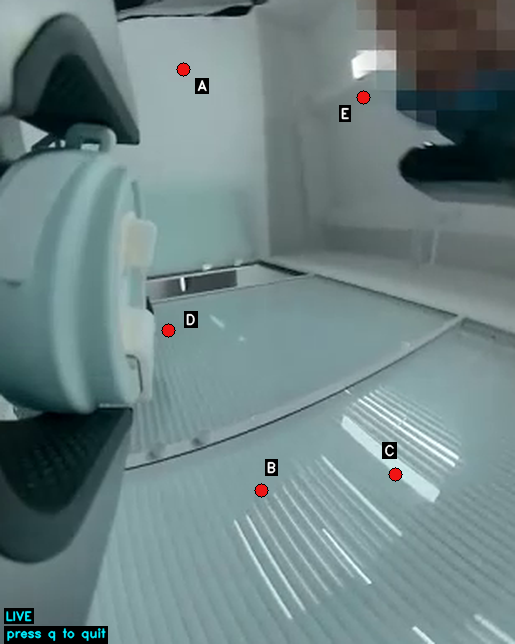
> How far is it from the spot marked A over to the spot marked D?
Around 100.1 inches.
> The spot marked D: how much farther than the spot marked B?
Around 25.9 inches.
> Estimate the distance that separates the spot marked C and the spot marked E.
Around 121.5 inches.
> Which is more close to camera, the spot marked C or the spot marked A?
The spot marked C.
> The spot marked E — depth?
Around 74.7 inches.
